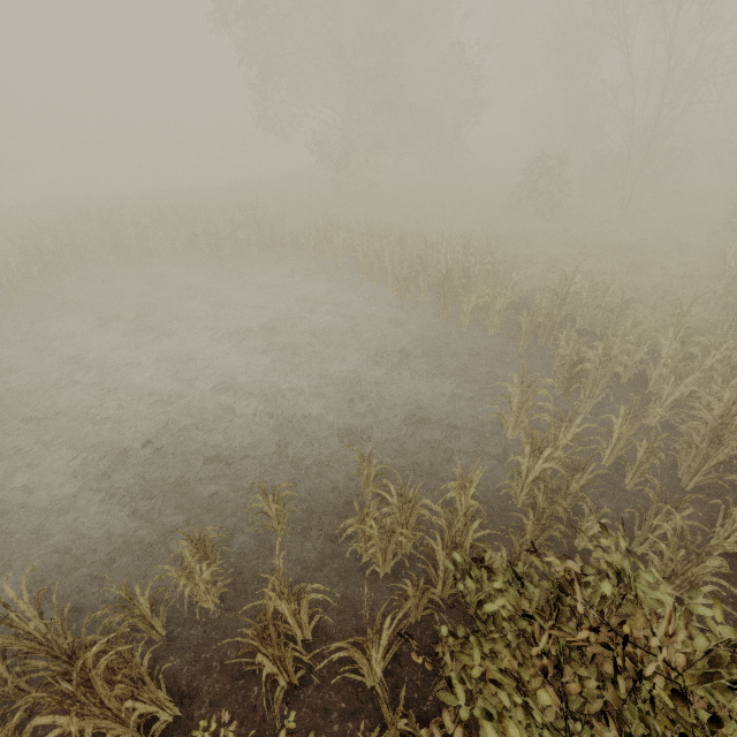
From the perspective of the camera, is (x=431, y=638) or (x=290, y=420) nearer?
(x=431, y=638)

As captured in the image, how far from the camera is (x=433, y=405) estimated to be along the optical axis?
8.74m

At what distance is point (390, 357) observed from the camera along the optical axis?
34.1ft

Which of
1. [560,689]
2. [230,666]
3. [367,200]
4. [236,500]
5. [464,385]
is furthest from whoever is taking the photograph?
[367,200]

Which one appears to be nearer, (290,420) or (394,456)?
(394,456)

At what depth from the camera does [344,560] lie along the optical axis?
5.90m

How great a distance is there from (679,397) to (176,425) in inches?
421

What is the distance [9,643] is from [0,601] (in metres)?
0.51

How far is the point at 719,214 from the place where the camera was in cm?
1900

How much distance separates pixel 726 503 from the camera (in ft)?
21.2

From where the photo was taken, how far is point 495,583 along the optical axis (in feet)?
11.1

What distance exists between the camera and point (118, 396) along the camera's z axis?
31.0 ft

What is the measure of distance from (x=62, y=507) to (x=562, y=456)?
349 inches

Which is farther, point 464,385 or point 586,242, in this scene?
point 586,242

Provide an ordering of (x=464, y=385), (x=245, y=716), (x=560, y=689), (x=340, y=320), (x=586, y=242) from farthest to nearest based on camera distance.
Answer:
(x=586, y=242), (x=340, y=320), (x=464, y=385), (x=245, y=716), (x=560, y=689)

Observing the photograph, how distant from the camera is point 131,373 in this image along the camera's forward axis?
10.2 metres

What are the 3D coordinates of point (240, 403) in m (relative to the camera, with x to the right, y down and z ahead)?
(-3.16, 0.86, 9.07)

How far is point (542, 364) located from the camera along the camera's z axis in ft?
32.3

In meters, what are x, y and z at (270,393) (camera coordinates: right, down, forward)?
(-2.50, 0.63, 9.35)

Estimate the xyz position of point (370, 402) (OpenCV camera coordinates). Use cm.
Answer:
(4, 82, 892)

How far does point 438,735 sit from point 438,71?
31.7 m
